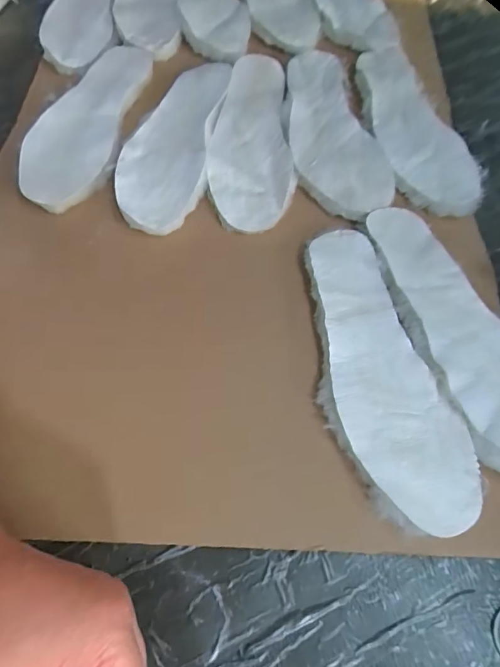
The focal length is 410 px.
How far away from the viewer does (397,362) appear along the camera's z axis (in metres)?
0.331

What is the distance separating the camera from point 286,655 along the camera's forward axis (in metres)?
0.264

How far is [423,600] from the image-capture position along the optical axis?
10.96 inches

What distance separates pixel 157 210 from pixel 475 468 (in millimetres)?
341

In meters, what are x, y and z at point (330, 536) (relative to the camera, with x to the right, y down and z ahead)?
(0.055, 0.139, 0.282)

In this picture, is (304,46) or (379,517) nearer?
(379,517)

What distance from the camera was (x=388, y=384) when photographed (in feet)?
1.058

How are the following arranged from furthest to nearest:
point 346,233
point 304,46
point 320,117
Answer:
point 304,46, point 320,117, point 346,233

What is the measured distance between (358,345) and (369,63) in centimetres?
37.4

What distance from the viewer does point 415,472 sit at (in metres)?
0.290

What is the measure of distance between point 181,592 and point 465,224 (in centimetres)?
40.2

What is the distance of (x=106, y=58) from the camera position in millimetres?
505

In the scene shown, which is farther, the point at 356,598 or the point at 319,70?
the point at 319,70

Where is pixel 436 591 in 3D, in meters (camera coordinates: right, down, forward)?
(0.127, 0.176, 0.281)

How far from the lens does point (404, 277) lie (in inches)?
14.27

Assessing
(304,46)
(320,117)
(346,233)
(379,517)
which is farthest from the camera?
(304,46)

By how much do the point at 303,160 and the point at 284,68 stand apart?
0.528ft

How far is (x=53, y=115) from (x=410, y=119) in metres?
0.391

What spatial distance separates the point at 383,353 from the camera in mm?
335

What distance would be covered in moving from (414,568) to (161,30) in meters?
0.636

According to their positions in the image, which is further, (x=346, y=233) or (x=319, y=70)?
(x=319, y=70)

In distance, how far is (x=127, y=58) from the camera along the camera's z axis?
0.511 meters

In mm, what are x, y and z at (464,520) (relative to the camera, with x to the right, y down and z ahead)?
(144, 126, 276)
